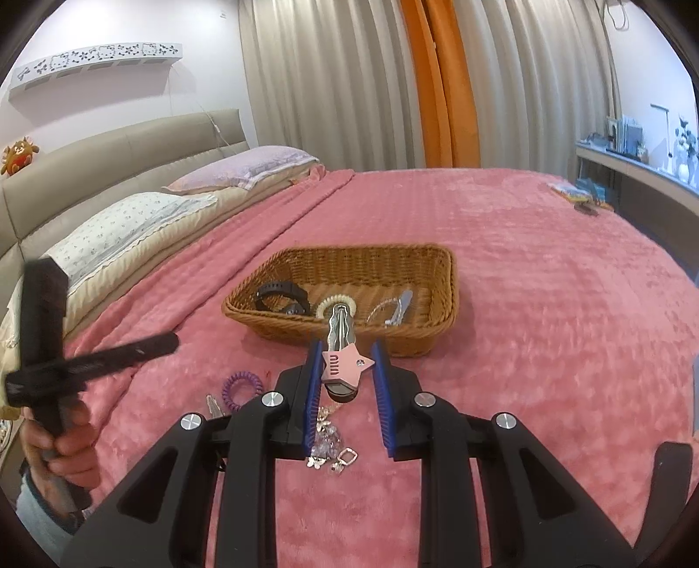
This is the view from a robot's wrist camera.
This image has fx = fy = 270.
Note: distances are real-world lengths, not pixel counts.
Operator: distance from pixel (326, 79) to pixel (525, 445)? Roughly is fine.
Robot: Approx. 222 cm
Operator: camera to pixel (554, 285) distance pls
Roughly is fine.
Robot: Approx. 32 cm
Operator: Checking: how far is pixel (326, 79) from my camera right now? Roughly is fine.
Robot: Approx. 159 cm
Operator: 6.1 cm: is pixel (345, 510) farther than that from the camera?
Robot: Yes
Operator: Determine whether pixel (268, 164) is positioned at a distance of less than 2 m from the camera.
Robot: Yes
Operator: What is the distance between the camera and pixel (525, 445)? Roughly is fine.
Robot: Approx. 5 cm
